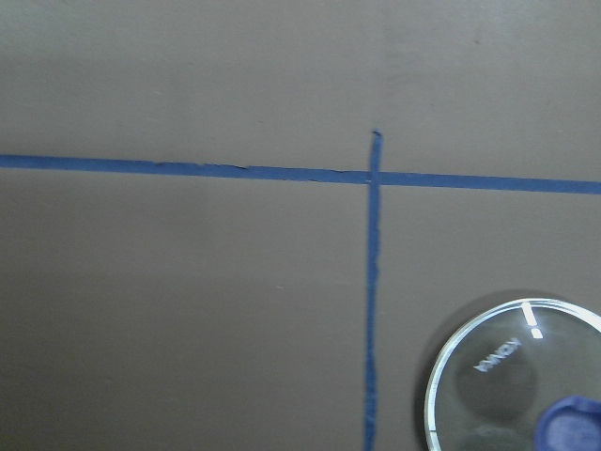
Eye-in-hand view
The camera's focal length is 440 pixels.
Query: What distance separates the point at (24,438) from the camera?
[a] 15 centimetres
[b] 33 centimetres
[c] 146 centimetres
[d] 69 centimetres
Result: [b] 33 centimetres
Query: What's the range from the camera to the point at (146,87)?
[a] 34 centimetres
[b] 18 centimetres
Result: [a] 34 centimetres
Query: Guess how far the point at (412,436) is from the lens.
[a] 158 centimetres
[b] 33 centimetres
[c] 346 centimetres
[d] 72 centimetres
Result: [b] 33 centimetres
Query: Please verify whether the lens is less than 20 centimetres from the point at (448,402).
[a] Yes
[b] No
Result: [b] No
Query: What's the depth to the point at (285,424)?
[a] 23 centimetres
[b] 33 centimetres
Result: [b] 33 centimetres
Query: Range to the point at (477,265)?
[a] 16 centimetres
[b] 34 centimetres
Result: [b] 34 centimetres
